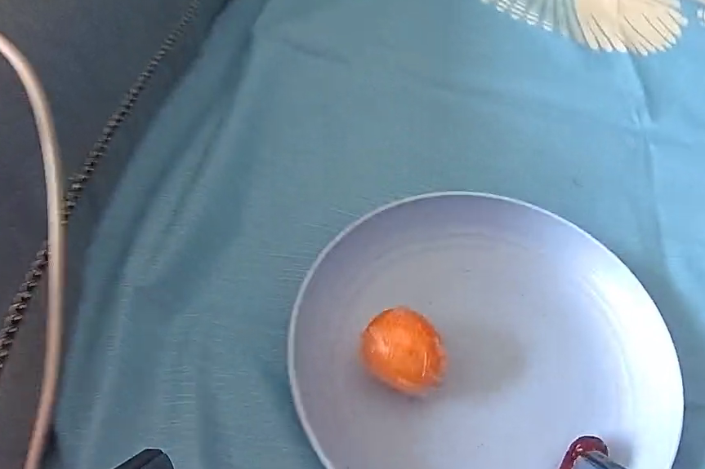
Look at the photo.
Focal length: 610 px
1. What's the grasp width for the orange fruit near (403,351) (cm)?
4.2 centimeters.
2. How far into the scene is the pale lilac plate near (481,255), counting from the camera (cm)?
32.6 centimeters.
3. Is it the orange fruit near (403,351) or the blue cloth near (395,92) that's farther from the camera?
The blue cloth.
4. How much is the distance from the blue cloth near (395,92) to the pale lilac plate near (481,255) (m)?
0.148 meters.
